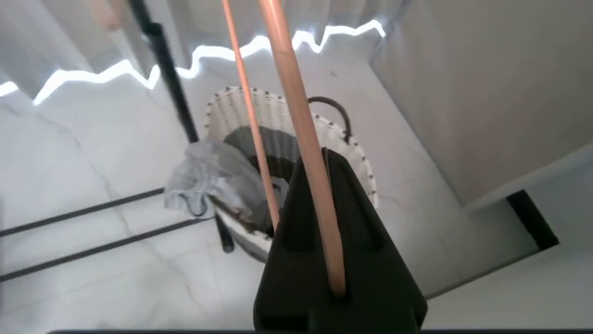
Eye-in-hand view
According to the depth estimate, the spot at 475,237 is 114.5 cm from the camera.
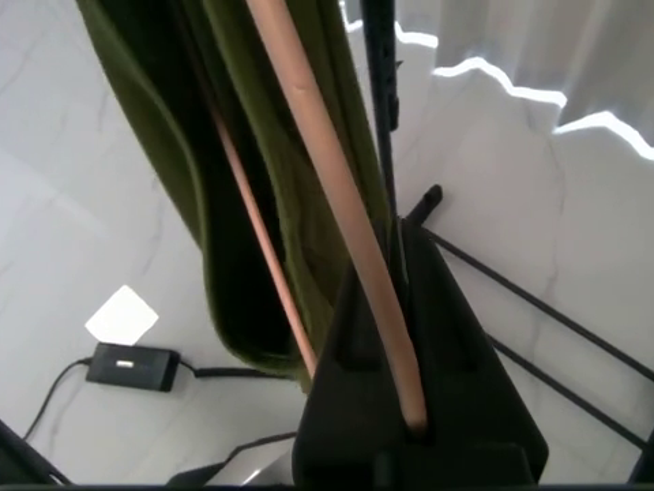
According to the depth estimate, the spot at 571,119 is 121.7 cm from the camera.
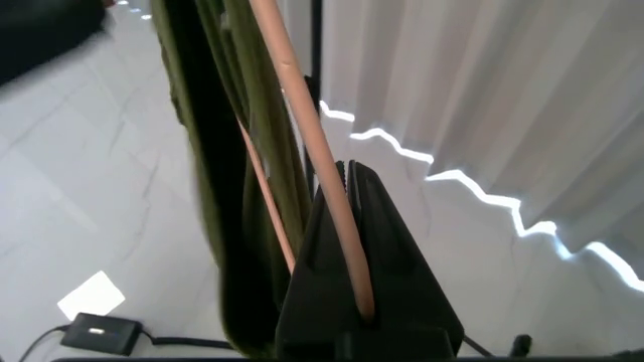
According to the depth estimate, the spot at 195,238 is 125.5 cm from the camera.
